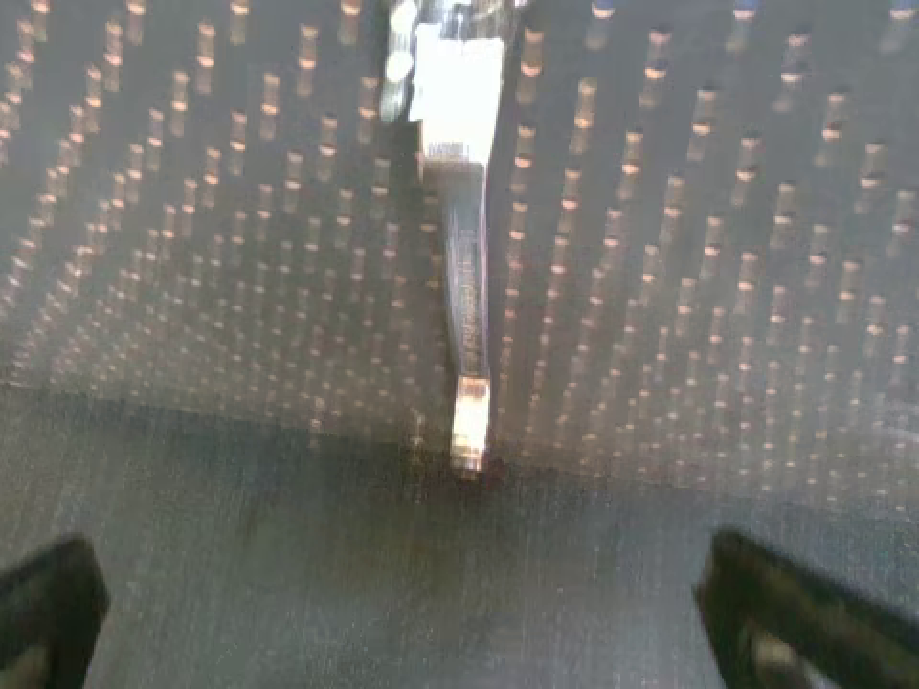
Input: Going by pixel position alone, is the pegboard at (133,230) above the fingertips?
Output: Yes
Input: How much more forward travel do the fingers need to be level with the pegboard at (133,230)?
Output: Around 13.5 cm
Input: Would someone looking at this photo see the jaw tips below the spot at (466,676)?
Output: No
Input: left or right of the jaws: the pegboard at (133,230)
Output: Left
